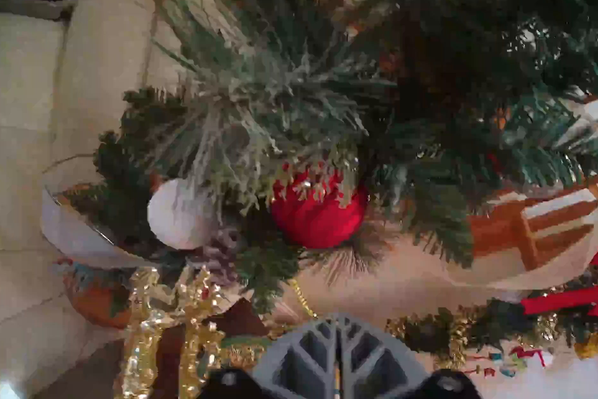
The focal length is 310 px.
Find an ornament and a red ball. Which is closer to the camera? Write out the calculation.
Ornament: pixel (183, 221), depth ≈ 27.0 cm
Red ball: pixel (313, 223), depth ≈ 21.6 cm
Depths: 21.6 < 27.0
Answer: red ball
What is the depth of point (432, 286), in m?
1.052
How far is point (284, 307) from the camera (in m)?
1.364
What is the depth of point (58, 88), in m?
0.917
